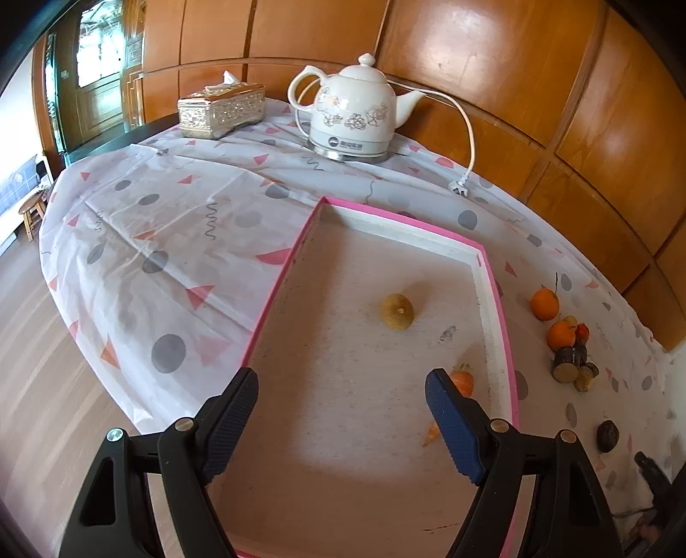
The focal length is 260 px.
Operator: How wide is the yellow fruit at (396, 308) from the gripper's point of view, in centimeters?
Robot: Approx. 2.5 centimeters.
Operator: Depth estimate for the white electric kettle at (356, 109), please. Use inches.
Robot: Approx. 12.9 inches.
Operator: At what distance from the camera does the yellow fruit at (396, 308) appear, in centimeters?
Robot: Approx. 19.3 centimeters.
